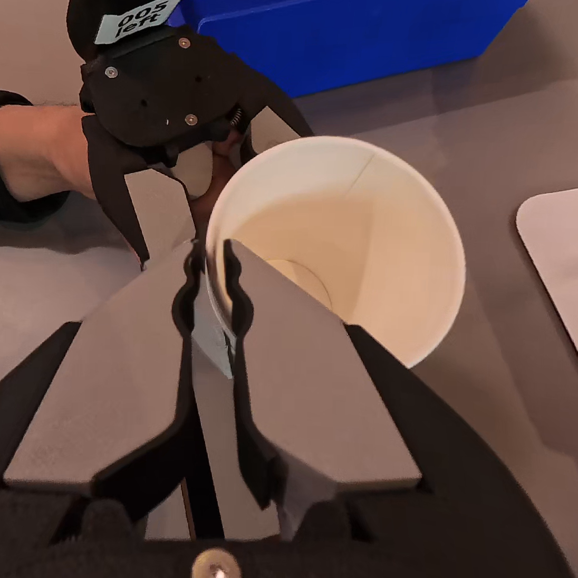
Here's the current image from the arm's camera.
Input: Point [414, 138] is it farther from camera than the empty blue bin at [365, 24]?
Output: Yes.
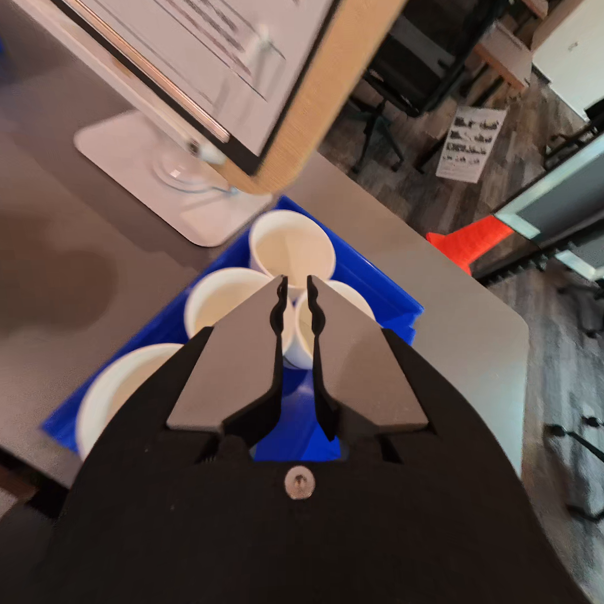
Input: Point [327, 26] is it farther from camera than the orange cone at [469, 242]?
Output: No.
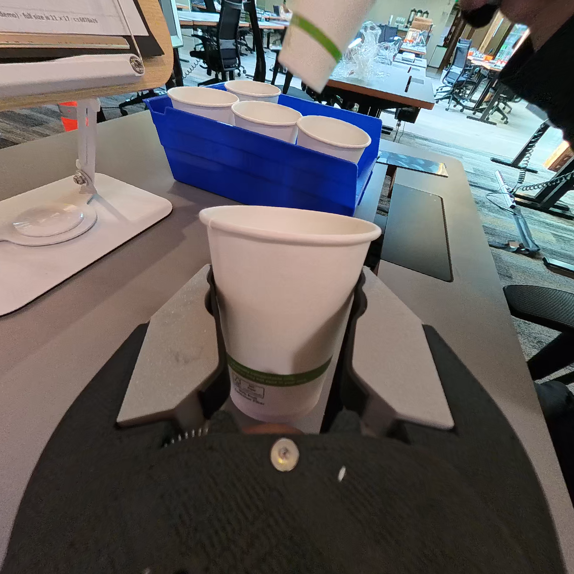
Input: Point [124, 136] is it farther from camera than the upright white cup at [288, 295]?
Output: Yes.
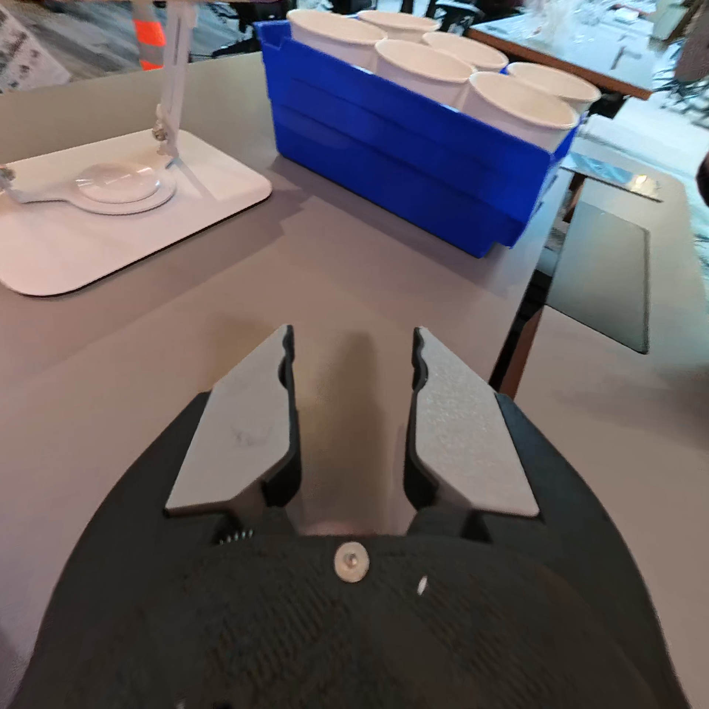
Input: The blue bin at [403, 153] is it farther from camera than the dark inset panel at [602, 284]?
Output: No.
